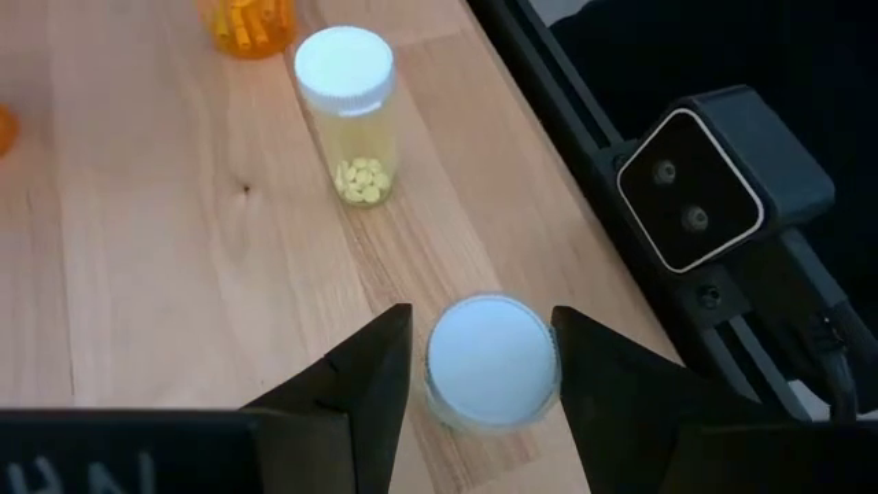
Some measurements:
quick one: x, y, z of the orange bottle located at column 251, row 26 from the camera in cm? axes x right, y down, z forward. (-8.2, -9.7, 18.9)
